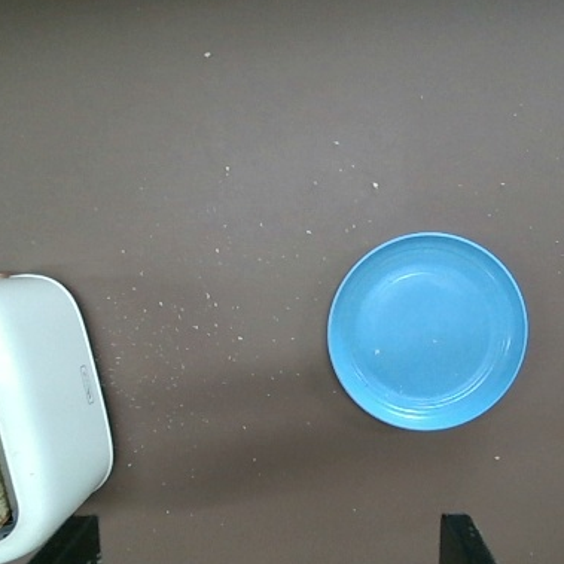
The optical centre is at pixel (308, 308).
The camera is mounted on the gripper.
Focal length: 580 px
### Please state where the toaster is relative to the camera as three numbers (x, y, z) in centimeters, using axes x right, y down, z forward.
(-22.9, 1.7, 44.3)

